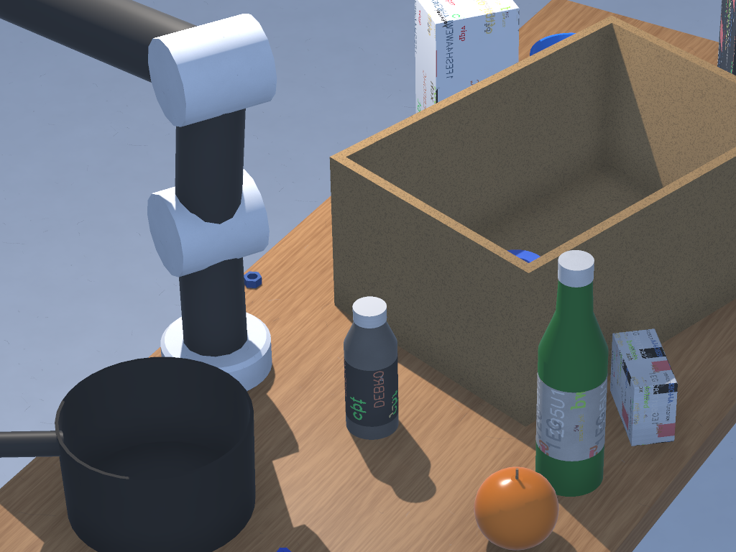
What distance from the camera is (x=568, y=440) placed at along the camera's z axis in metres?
2.252

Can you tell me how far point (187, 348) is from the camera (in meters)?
2.417

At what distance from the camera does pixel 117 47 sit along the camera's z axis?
2.274 meters

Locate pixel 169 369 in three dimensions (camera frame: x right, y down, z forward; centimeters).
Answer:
(-17.5, 8.3, 231.1)

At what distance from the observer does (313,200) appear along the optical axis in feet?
12.853

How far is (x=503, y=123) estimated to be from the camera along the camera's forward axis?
2.572 meters

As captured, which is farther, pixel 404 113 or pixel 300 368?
pixel 404 113

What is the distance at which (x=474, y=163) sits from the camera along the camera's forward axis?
2567mm

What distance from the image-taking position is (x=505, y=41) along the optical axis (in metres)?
2.682

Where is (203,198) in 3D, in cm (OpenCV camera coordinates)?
(-14.4, -6.8, 229.6)

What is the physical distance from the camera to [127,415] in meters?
2.331

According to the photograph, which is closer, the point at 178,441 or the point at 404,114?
the point at 178,441

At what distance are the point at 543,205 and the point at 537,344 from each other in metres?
0.358

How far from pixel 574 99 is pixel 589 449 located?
49.7 centimetres

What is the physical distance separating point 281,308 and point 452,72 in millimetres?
333

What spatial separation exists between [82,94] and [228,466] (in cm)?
205.7

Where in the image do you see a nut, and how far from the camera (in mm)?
(252,279), 2551 mm
